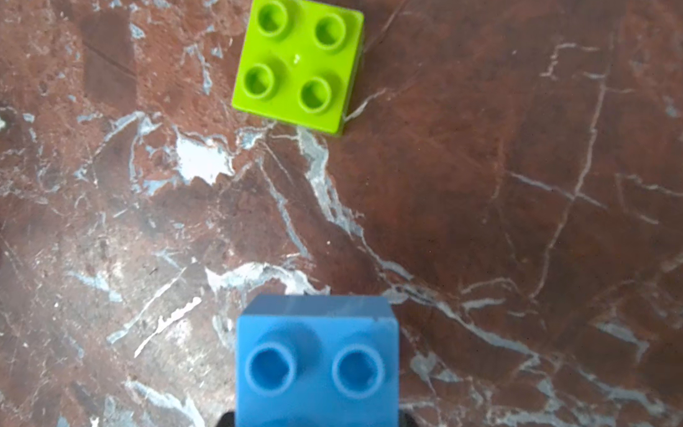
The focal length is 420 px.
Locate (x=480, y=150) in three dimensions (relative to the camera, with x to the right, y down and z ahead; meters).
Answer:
(0.043, -0.019, 0.134)

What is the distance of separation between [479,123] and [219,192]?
0.087 meters

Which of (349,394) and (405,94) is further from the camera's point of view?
(405,94)

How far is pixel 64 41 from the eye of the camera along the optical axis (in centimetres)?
13.8

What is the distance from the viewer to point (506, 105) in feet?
0.433

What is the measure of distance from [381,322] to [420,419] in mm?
75

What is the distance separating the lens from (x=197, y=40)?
0.445 ft

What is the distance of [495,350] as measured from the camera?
139mm

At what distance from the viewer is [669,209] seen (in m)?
0.132

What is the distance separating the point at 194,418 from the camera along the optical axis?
0.148 metres

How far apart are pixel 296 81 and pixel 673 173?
11.4 centimetres

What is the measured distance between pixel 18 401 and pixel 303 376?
13.8 centimetres

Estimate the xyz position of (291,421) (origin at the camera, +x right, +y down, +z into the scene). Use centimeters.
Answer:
(-1.0, 3.7, 8.1)

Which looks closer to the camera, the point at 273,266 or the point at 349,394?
the point at 349,394

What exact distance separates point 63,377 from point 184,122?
0.098 m

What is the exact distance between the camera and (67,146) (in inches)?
5.59

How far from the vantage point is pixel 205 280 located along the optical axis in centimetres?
14.3

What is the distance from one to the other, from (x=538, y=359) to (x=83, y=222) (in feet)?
0.521

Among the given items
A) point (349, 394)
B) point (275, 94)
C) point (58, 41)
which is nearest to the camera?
point (349, 394)

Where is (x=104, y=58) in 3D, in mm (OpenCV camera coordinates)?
(-83, -50, 138)

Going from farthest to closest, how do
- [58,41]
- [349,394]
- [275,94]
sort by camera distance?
[58,41] > [275,94] > [349,394]

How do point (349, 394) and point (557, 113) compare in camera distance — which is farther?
point (557, 113)

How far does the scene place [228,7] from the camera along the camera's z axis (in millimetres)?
134
